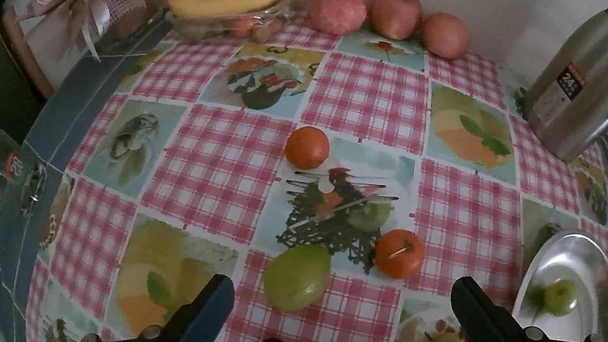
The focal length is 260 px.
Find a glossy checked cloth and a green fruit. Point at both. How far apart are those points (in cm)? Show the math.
Glossy checked cloth: at (362, 100), depth ≈ 25.7 cm
Green fruit: at (296, 277), depth ≈ 15.7 cm
Gap in the image plane ≈ 15.9 cm
Depth gap = 25.7 - 15.7 = 10.0 cm
Total distance = sqrt(gap in the image plane^2 + depth gap^2) = sqrt(15.9^2 + 10.0^2) = 18.8 cm
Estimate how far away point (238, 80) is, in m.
0.255
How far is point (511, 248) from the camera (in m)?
0.213
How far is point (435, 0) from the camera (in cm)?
28.4
